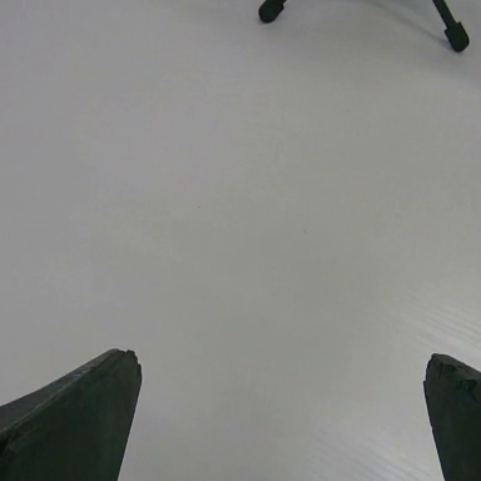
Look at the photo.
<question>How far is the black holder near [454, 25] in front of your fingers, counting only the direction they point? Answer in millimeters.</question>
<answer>344mm.</answer>
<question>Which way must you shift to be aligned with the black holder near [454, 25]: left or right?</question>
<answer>Right.</answer>
